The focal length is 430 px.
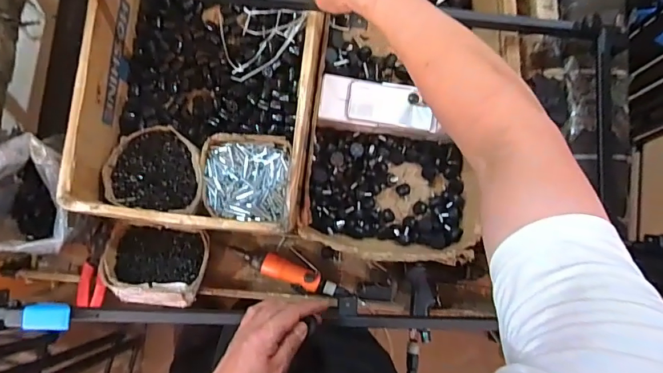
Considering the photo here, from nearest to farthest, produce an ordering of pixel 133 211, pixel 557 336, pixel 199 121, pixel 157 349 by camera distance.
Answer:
pixel 557 336 < pixel 133 211 < pixel 199 121 < pixel 157 349

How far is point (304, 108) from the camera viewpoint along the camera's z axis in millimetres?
698

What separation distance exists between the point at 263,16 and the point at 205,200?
0.37 metres

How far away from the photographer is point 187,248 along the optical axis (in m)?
0.80

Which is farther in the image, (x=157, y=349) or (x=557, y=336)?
(x=157, y=349)

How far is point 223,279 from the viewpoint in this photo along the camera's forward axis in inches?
34.23

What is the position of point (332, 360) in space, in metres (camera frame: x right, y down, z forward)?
(0.001, 0.240, 0.598)

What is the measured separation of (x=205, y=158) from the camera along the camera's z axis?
0.76 metres

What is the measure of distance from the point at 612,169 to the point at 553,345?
1.802ft

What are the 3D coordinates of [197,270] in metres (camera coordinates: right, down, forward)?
(-0.248, 0.154, 0.802)

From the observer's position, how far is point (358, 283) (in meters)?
0.88

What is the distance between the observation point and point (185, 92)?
0.82 m

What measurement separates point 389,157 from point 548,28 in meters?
0.35

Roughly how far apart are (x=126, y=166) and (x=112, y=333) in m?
0.88

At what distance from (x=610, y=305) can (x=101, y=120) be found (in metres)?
0.74

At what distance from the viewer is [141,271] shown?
2.575ft

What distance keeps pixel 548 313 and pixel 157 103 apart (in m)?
0.75

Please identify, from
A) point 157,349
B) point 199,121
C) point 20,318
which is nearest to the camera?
point 20,318

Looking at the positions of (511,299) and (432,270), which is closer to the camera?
(511,299)

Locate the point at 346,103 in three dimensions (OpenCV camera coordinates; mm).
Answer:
(28, -152, 796)

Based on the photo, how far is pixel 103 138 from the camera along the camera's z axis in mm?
744

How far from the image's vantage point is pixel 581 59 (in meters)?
0.75

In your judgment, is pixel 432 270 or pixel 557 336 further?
pixel 432 270
